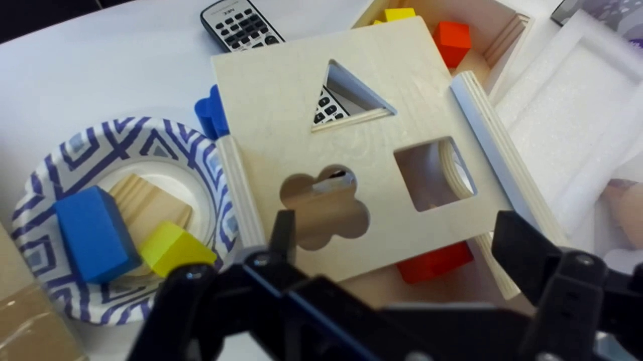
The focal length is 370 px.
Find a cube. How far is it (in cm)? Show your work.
Location: (453, 43)
Edge pixels: (452, 22), (452, 67)
Apparent size = 67 − 22 = 45 px
Real size ≈ 3.9 cm
Depth = focal length × real size / apparent size = 370 × 3.9 / 45 = 32.1 cm
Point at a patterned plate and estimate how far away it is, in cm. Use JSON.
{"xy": [75, 156], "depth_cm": 27.6}
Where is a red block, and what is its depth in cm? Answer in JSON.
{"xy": [435, 261], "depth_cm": 23.5}
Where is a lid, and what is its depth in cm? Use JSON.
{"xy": [266, 95], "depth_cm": 18.9}
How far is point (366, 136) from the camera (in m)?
0.188
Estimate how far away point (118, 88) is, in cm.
32.9
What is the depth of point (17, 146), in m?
0.303
